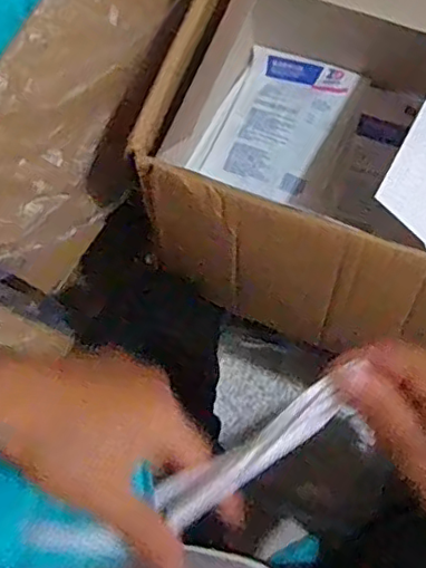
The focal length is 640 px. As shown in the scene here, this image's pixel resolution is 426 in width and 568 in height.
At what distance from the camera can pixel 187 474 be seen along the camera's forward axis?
1.055 ft

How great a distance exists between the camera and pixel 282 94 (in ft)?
2.170

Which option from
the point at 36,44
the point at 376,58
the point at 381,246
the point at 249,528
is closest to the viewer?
the point at 381,246

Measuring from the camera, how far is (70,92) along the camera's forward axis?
61.5 centimetres

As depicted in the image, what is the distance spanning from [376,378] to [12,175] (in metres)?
0.433

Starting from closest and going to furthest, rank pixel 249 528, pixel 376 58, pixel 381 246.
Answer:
pixel 381 246
pixel 376 58
pixel 249 528

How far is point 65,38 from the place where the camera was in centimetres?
59.6

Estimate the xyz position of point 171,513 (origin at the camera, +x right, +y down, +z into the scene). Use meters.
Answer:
(-0.019, 0.108, 0.312)

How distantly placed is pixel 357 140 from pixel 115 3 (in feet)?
0.911

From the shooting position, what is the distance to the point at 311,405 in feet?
1.000

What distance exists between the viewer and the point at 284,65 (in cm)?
66.8

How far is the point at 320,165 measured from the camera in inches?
25.01

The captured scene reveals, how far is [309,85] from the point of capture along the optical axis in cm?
65.8

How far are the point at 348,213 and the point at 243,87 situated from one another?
181mm

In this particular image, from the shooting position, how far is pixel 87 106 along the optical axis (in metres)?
0.630

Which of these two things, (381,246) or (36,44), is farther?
(36,44)

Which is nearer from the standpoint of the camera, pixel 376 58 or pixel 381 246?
pixel 381 246

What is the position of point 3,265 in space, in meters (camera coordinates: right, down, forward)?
(-0.193, -0.019, 0.619)

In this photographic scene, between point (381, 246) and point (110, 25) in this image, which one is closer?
point (381, 246)

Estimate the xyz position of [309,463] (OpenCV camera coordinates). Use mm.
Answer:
(151, 274, 984)

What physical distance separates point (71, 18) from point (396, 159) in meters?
0.331

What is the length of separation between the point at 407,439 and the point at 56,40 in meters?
0.482

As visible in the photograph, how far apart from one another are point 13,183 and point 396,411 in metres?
0.445
